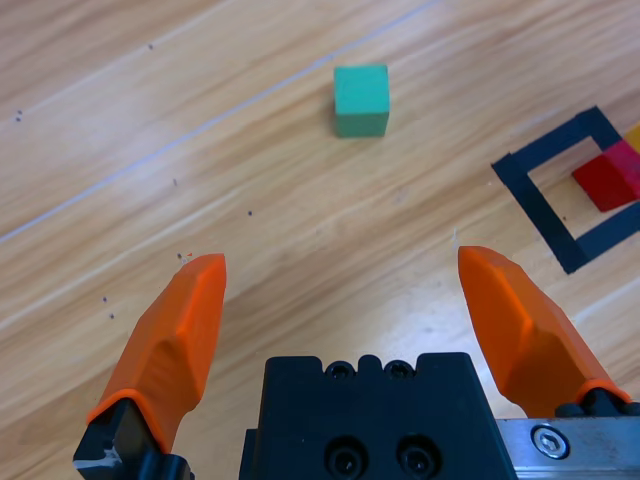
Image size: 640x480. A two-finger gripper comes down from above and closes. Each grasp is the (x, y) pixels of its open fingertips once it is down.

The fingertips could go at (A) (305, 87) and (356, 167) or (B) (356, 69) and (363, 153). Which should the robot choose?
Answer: B

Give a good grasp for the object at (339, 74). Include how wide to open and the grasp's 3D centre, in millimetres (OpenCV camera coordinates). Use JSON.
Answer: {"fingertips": [[322, 111], [398, 108]], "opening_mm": 62, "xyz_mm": [34, -109, 321]}

